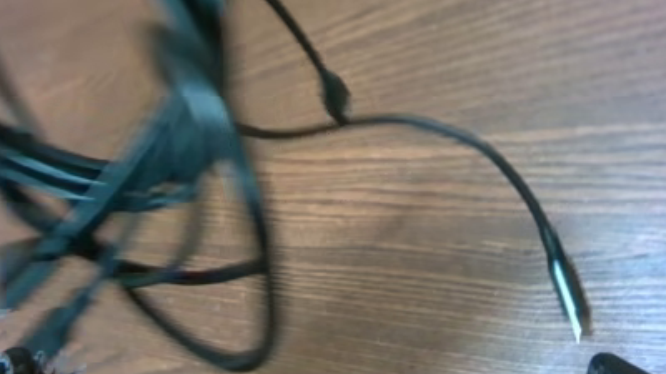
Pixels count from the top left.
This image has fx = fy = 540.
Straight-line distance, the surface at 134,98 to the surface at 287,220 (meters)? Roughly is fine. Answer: Approx. 0.25 meters.
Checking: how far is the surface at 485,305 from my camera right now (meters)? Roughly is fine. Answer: Approx. 0.31 meters.
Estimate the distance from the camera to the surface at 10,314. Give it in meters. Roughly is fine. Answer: Approx. 0.53 meters.
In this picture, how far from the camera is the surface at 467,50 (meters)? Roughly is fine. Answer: Approx. 0.37 meters.
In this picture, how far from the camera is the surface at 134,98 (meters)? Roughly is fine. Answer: Approx. 0.55 meters.
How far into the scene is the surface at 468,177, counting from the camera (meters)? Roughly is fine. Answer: Approx. 0.34 meters.
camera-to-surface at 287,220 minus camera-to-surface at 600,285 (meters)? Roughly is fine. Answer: Approx. 0.12 meters.
